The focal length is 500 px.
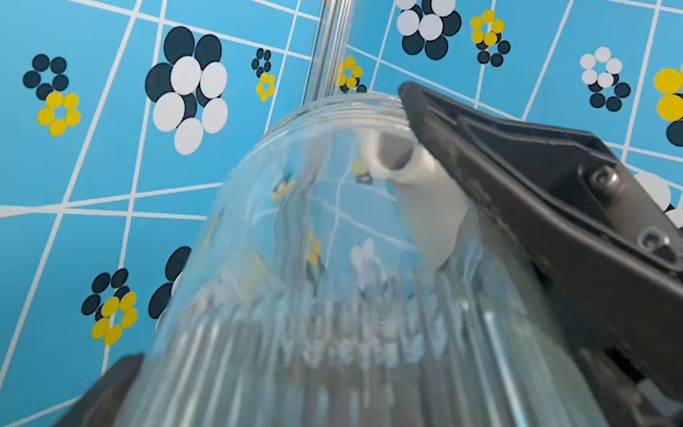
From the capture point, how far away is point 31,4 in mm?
384

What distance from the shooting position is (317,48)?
733mm

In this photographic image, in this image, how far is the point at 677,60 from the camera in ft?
1.773

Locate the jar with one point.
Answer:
(348,337)

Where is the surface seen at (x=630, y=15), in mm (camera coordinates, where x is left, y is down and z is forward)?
(-347, -222, 553)

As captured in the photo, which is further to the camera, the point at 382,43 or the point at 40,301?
the point at 382,43

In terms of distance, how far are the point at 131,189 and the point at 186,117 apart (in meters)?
0.096

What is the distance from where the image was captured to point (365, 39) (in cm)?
72.4

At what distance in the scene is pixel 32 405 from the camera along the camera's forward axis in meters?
0.533

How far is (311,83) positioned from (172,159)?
0.261 meters

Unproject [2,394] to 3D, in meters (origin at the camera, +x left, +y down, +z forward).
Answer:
(0.308, 0.147, 0.501)

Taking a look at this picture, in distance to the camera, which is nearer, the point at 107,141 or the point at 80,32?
the point at 80,32

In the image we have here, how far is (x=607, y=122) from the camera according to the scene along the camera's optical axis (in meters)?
0.589

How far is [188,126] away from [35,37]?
0.654 feet

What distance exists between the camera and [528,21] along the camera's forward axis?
611mm

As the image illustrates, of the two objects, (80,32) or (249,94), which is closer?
(80,32)

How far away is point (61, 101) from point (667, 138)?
2.097 ft

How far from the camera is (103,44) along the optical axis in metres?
0.449
